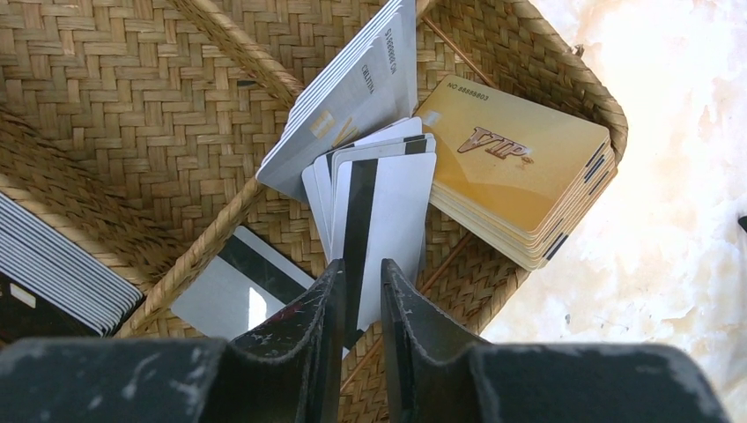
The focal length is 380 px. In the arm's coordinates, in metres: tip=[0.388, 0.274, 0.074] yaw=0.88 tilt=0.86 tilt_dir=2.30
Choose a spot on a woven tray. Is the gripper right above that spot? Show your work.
Woven tray: at (157, 96)
Where the gripper would land: (363, 266)
Gap right in the image ~ -0.091 m
Gap up in the image ~ 0.074 m
Image right, in the arm's axes = (cos(yaw), sin(yaw)) = (cos(0.88), sin(0.88)) = (0.637, 0.771)
Image up, in the arm's axes = (-sin(yaw), cos(yaw)) = (-0.771, 0.637)
Move = gap right * image right + gap up * image up = -0.091 * (0.637, 0.771) + 0.074 * (-0.771, 0.637) = (-0.115, -0.023) m
Goal = tip + move = (0.388, 0.274) + (-0.115, -0.023) = (0.273, 0.251) m
Length of the move = sqrt((-0.115)**2 + (-0.023)**2) = 0.117 m
Lined up (within 0.02 m)? 0.117 >= 0.02, so no
